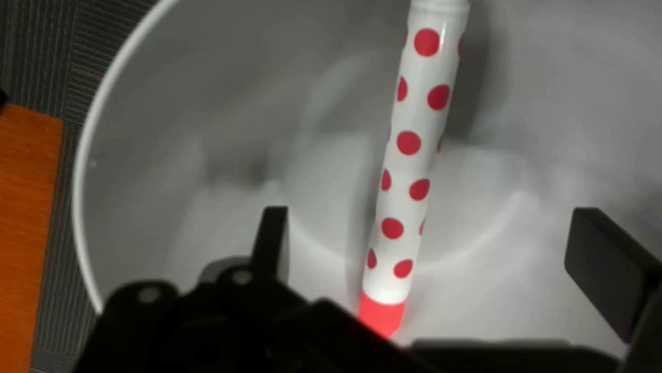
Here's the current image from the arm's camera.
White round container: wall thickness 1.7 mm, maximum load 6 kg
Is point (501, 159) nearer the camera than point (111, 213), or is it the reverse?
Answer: point (111, 213)
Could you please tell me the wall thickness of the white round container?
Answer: 1.7 mm
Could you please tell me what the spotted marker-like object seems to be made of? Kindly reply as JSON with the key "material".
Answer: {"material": "plastic"}
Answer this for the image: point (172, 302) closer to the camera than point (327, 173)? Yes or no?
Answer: yes
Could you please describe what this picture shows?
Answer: A black robotic gripper is held over a white round container with a white, red-spotted, marker-like object in it, and a dark patterned floor and an orange-brown surface are visible at the left.
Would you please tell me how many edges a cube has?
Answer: 12 edges
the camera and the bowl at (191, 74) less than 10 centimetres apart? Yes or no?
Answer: no
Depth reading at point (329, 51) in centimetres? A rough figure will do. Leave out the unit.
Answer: 16
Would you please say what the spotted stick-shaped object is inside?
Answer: A white round container
